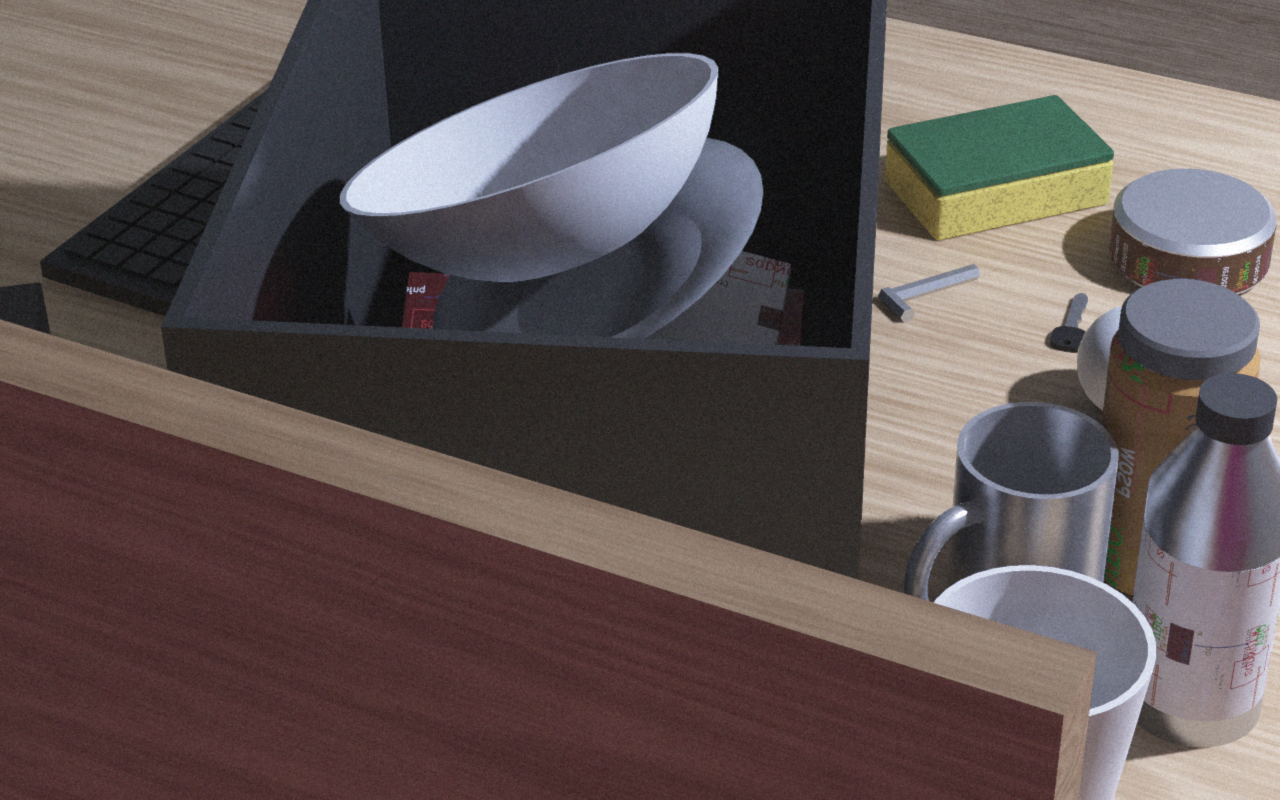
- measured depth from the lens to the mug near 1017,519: 1.049 m
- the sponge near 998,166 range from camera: 1.365 m
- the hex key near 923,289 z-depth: 1.322 m
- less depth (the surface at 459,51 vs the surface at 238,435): the surface at 238,435
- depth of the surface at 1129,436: 1.077 m
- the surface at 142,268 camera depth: 1.328 m
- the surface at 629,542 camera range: 0.527 m
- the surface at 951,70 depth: 1.523 m
